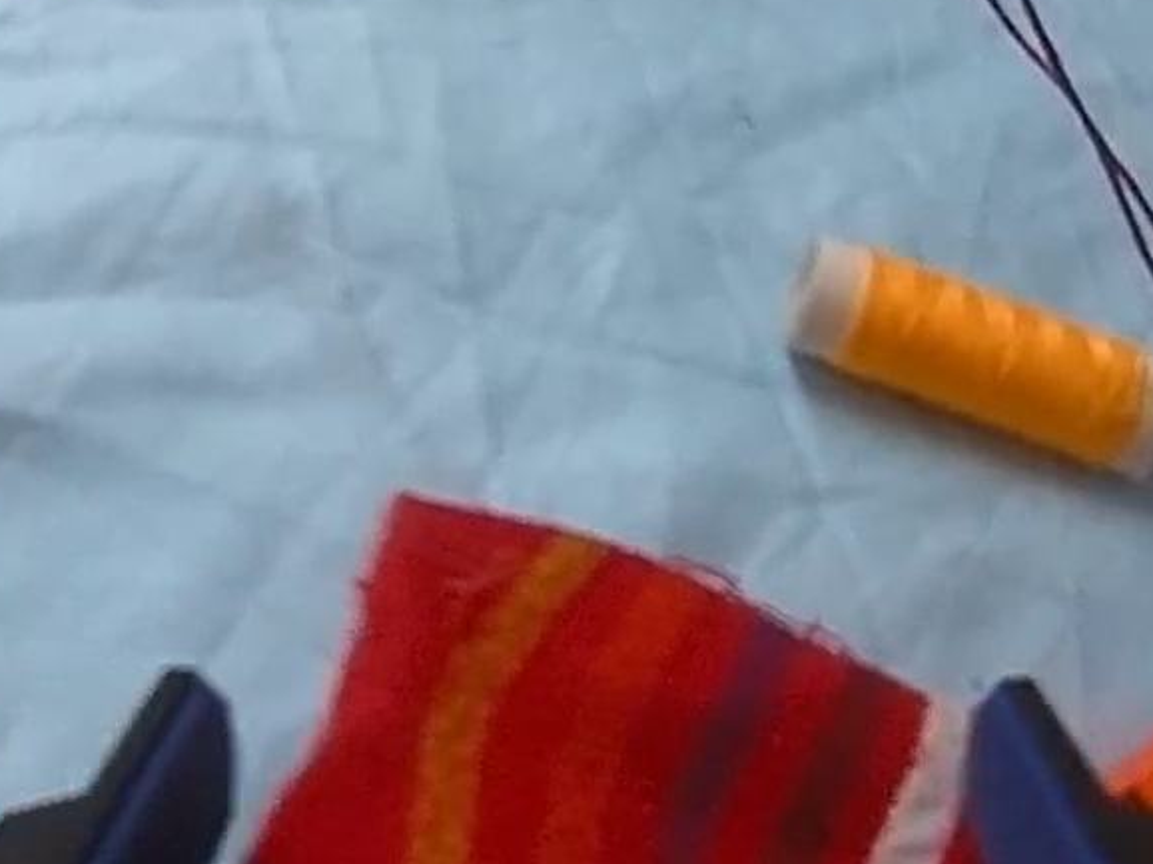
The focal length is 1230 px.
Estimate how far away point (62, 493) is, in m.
0.15
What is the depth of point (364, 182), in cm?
17.9
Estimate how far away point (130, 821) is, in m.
0.09
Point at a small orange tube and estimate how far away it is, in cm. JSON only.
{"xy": [872, 316], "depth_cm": 16.3}
